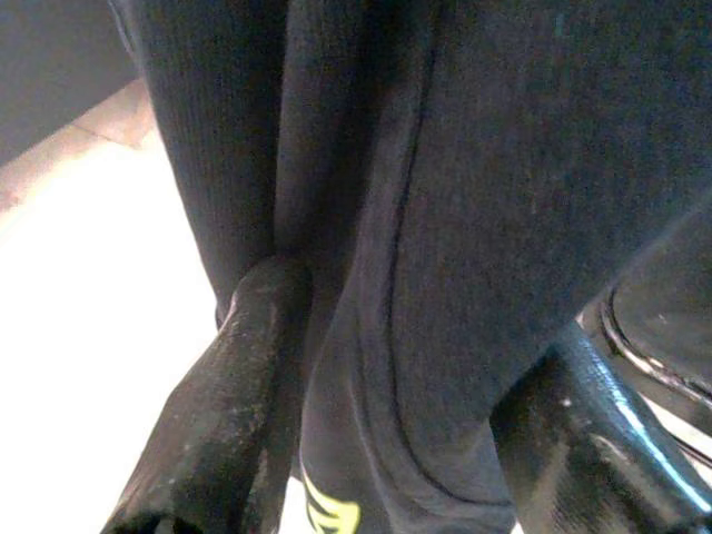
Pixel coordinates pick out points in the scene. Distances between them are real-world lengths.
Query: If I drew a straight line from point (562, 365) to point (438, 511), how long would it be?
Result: 0.050 m
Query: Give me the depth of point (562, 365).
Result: 0.059 m
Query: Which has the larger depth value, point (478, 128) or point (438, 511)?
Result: point (438, 511)
